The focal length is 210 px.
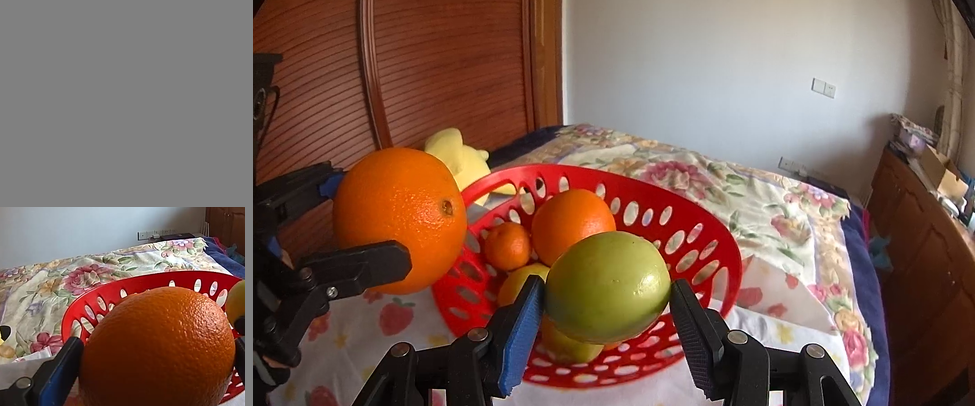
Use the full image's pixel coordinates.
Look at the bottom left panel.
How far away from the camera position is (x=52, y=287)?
1012 mm

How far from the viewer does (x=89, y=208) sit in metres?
1.741

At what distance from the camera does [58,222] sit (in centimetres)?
175.3

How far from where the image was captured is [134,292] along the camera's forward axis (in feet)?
1.059

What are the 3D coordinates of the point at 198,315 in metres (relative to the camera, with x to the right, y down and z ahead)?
(0.033, 0.004, 0.088)

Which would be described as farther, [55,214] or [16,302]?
[55,214]

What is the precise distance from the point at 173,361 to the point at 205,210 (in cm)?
227.8

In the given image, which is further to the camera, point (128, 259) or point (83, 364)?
point (128, 259)

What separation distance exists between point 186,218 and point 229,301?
2078mm

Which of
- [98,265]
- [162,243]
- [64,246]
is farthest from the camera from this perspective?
[64,246]

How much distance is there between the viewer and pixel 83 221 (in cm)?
179.5

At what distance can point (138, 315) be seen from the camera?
89mm

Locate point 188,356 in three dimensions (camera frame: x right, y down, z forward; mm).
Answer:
(25, 20, 79)

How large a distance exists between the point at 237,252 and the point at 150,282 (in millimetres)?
1686

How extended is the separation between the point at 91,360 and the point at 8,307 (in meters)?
0.913

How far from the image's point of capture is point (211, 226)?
191.8 centimetres

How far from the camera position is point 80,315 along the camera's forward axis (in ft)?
0.860
